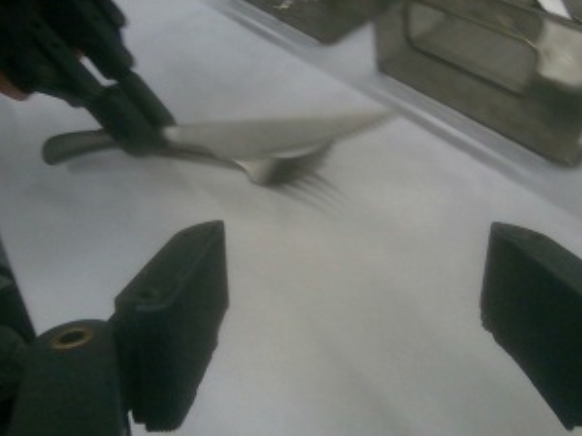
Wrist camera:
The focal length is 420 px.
> If I drew a straight line from the surface at 359,51 to the fork at 289,176, how long would it be? A rough figure will do. Reply in plain English.
Approximately 13 cm.
> If I drew a straight line from the surface at 438,399 to the knife at 277,135, how long would it be? A rough figure will do. Reply in plain English.
Approximately 16 cm.
> If I drew a straight line from the surface at 561,185 to the surface at 431,178, how long would it be? A rough figure will do. Reply in plain English.
Approximately 7 cm.
> If I drew a straight line from the surface at 553,322 to the surface at 304,419, how long would it be? A rough figure will do. Reply in plain English.
Approximately 12 cm.
> How much further from the lens than the surface at 561,185 is the knife at 277,135? A rough figure will do. Reply in plain English.
It's 4 cm deeper.
> Could you check which is nearer to the camera, the fork at 289,176 or the surface at 304,419? Reply in plain English.
It looks like the surface at 304,419 is nearer.
> For my depth test, please say which of the surface at 359,51 and the surface at 553,322 is the farther object. Reply in plain English.
The surface at 359,51, by depth.
> Who's closer to the camera, the surface at 431,178 or the surface at 438,399? Reply in plain English.
The closer one is the surface at 438,399.
